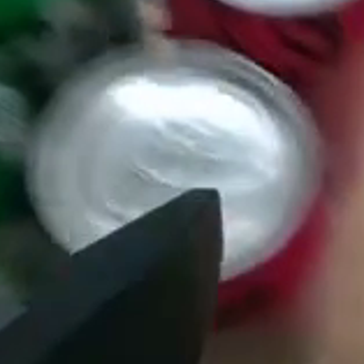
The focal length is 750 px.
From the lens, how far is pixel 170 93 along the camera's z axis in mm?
169

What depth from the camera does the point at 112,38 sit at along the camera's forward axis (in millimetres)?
227

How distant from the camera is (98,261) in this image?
3.42 inches

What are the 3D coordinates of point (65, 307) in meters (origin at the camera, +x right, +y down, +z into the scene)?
(-0.010, 0.011, 0.077)

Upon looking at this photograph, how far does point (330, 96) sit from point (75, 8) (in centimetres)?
7.0

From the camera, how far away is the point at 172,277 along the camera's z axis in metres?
0.09

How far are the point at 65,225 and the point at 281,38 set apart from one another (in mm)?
64

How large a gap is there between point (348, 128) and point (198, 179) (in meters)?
0.08

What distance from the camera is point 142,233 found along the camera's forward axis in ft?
0.31

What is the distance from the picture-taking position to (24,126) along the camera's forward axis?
0.19 m

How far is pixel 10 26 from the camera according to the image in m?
0.20

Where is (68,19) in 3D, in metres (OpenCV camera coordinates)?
(-0.029, -0.043, 0.210)

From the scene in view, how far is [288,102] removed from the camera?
0.16 m

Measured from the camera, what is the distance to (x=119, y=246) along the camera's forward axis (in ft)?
0.30

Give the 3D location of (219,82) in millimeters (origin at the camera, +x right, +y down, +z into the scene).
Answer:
(8, -22, 169)
